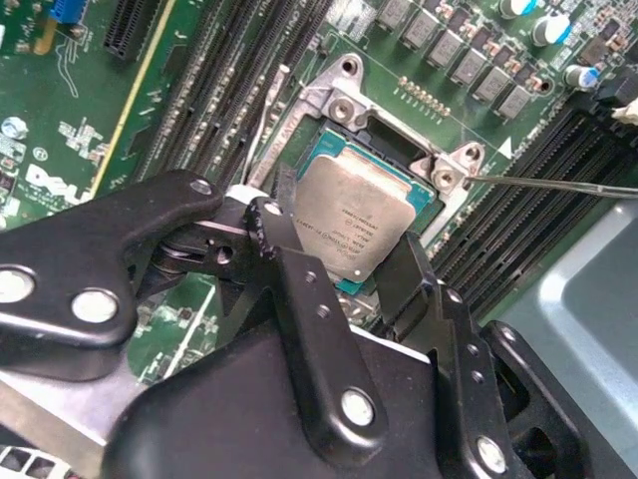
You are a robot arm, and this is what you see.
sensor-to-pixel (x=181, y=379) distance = 5.8 centimetres
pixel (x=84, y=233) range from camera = 7.0 centimetres
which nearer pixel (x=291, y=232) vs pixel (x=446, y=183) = pixel (x=291, y=232)
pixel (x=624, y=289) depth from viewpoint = 14.6 centimetres
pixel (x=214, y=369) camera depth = 6.2 centimetres
